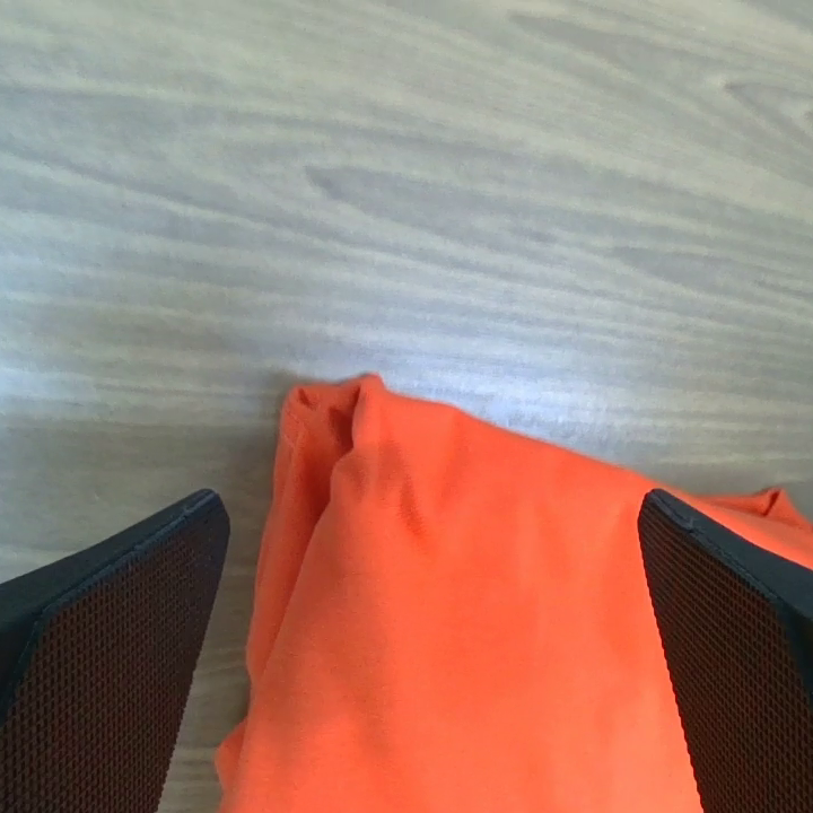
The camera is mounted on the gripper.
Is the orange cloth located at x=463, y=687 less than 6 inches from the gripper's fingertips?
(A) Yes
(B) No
A
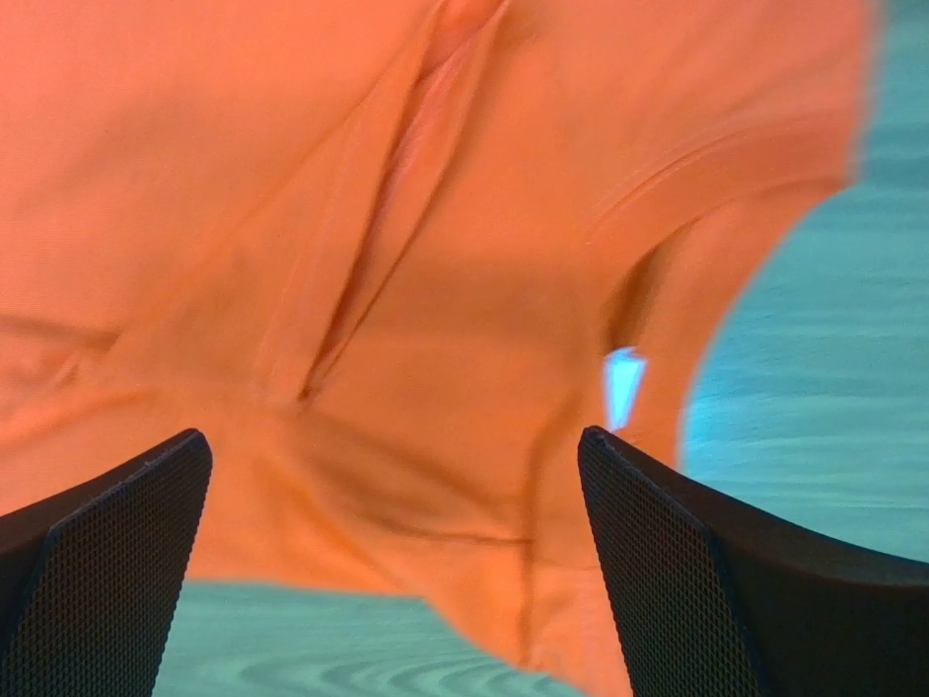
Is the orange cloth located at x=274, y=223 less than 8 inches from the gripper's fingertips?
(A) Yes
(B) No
A
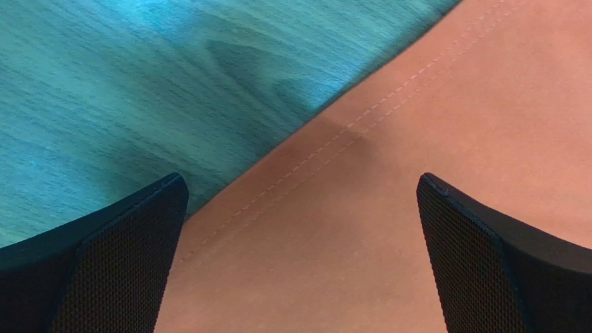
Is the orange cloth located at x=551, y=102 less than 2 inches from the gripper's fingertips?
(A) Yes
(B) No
B
